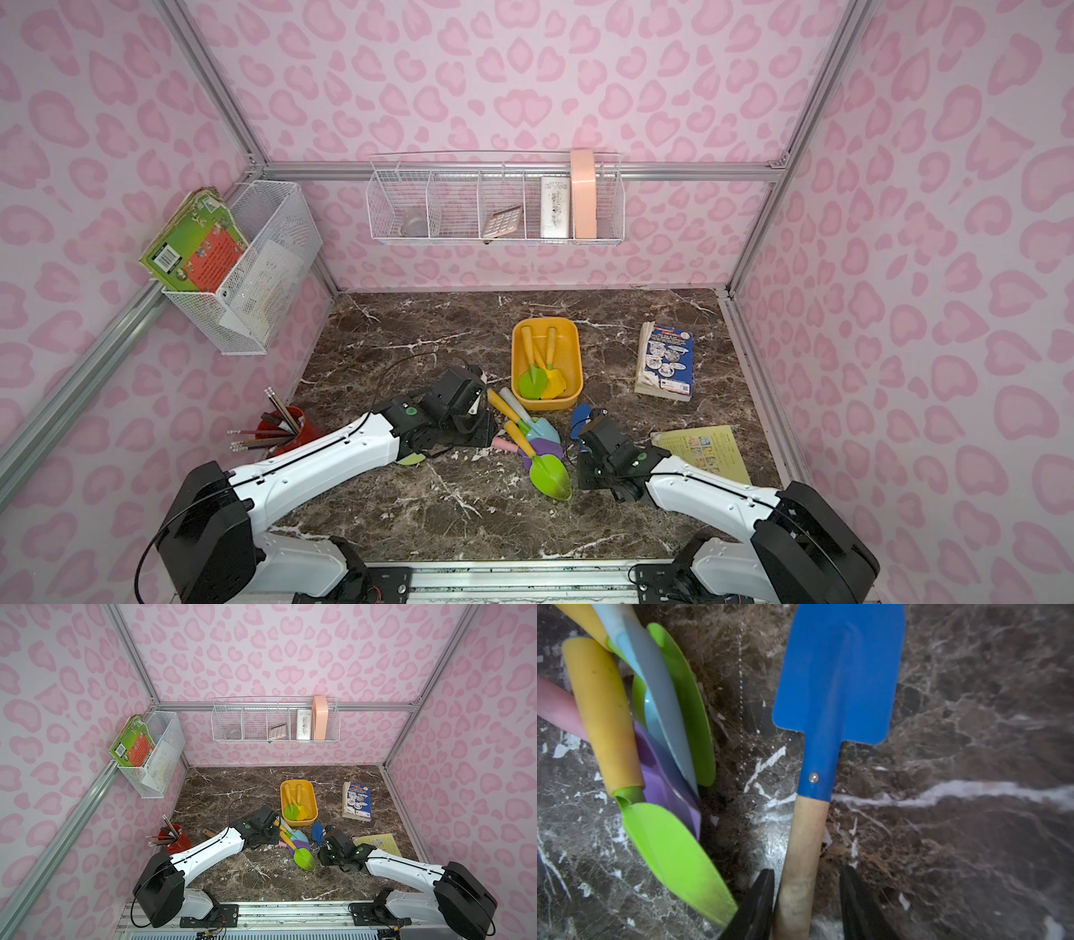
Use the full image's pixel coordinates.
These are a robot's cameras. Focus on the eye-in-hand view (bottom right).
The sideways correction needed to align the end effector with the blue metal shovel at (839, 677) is 1.8 cm to the right.
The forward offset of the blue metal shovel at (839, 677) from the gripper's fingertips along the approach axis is 4.4 cm.
